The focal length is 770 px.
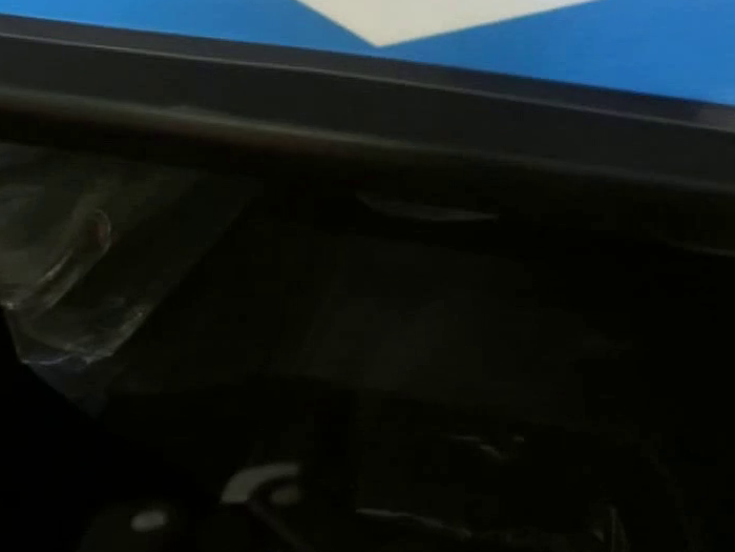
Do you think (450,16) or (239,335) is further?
(239,335)

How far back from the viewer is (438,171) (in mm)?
171

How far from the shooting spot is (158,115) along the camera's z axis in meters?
0.183

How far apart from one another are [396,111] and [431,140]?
11mm

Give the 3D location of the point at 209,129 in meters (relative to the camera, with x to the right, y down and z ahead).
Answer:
(-0.036, -0.033, 0.182)

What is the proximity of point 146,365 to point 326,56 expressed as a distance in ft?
0.875

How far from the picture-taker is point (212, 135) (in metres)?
0.182

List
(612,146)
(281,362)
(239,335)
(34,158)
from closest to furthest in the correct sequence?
(612,146) < (34,158) < (239,335) < (281,362)

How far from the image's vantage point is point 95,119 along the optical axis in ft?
0.618

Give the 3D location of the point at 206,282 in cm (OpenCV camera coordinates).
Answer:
(-8.7, 0.4, 42.4)

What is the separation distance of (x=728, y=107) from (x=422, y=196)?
6.9 cm

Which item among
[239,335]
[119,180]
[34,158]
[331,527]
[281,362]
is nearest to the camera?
[331,527]

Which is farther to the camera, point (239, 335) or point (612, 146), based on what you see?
point (239, 335)

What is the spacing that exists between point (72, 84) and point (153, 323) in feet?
0.723

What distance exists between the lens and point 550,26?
0.596 ft

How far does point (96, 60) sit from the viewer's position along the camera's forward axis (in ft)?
0.629

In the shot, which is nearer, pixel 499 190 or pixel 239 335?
pixel 499 190

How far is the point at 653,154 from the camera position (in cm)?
16.0

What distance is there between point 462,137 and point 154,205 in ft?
0.756

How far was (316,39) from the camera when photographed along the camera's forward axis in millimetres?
187

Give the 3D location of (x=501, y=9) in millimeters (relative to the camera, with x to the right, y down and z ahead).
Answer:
(32, -64, 186)

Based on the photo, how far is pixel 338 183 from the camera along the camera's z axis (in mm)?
183

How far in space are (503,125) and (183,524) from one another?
0.352 ft
